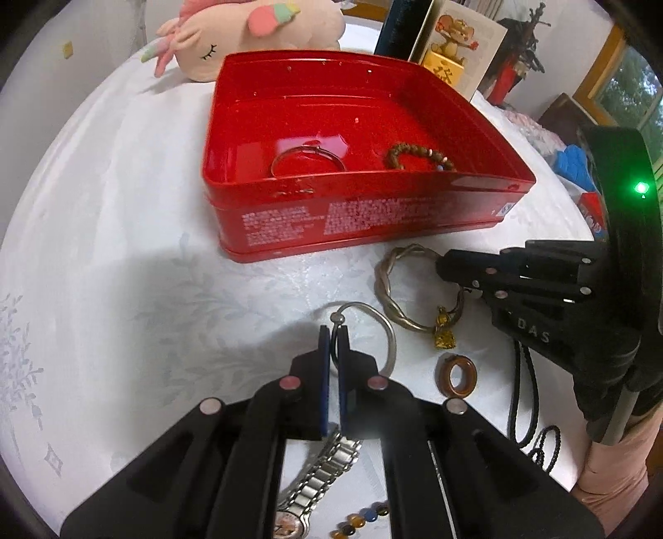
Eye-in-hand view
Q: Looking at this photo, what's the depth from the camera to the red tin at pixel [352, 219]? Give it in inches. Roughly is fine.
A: approximately 6 inches
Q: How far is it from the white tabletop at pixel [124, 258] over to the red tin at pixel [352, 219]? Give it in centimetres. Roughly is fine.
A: approximately 16 centimetres
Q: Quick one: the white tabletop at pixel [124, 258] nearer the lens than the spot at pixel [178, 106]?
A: yes
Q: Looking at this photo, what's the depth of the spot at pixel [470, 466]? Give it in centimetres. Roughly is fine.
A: approximately 4 centimetres
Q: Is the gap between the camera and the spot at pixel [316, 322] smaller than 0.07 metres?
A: no
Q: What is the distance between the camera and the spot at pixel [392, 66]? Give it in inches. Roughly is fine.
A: approximately 10 inches
